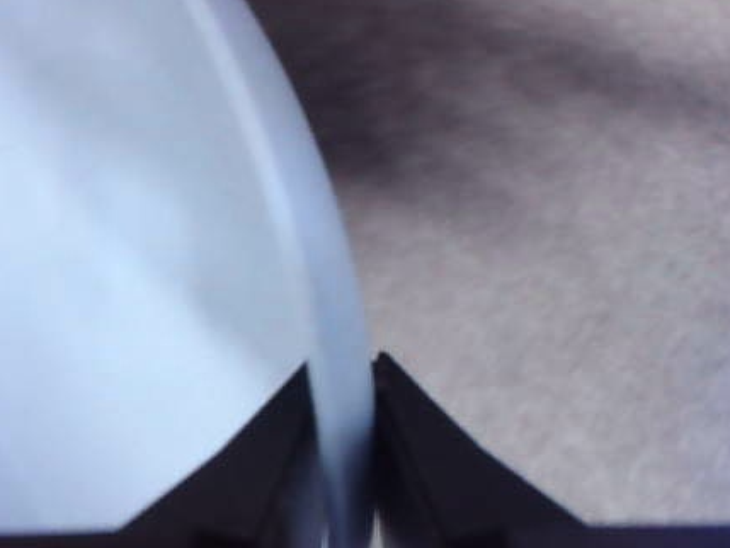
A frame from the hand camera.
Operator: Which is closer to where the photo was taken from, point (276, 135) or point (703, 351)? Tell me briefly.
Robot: Point (276, 135) is closest.
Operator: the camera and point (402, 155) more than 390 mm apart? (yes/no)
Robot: no
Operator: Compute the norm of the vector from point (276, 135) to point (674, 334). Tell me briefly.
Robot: Looks like 128 mm.
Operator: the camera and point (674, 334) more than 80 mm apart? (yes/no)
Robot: yes
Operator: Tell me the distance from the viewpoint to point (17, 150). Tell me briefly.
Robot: 201 mm, roughly.
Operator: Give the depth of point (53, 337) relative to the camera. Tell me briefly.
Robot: Depth: 213 mm.
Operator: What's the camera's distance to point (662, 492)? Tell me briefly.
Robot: Maybe 209 mm.
